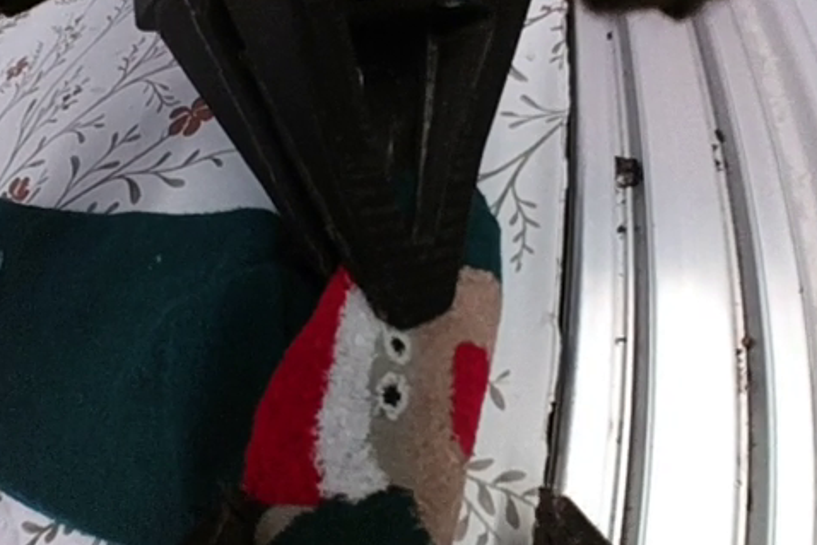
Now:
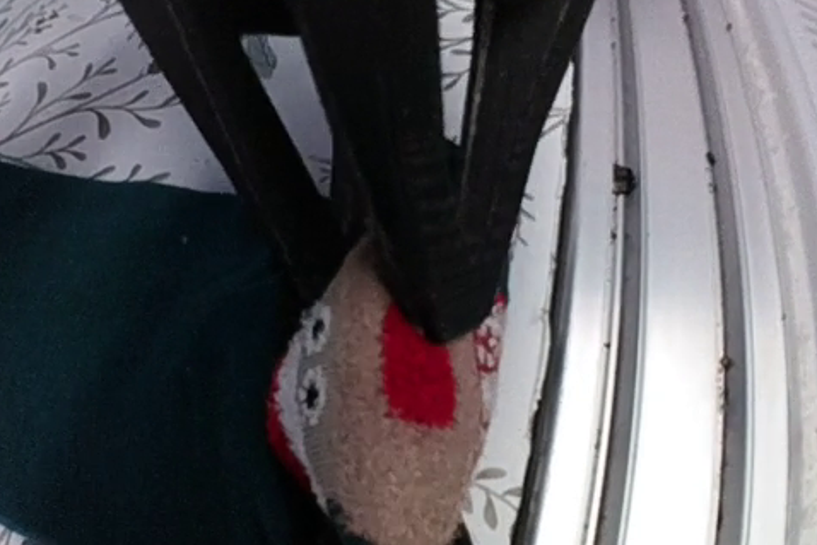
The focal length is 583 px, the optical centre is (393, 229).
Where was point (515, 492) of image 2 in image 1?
[534, 492]
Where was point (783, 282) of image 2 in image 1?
[799, 254]
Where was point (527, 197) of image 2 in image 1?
[528, 204]
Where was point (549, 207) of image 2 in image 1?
[553, 212]
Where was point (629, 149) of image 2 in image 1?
[633, 139]
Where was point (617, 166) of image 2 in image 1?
[622, 159]
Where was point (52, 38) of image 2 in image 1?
[78, 112]
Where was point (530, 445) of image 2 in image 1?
[547, 446]
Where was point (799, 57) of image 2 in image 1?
[802, 14]
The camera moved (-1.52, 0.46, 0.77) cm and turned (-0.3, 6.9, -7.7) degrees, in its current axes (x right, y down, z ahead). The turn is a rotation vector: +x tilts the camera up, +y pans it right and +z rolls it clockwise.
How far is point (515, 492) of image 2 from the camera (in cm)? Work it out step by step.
In image 1: (534, 492)
Lens distortion: too large to triangulate
Depth ≈ 10.4 cm
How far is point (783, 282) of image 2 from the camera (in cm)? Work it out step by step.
In image 1: (799, 254)
Lens distortion: too large to triangulate
Depth ≈ 12.9 cm
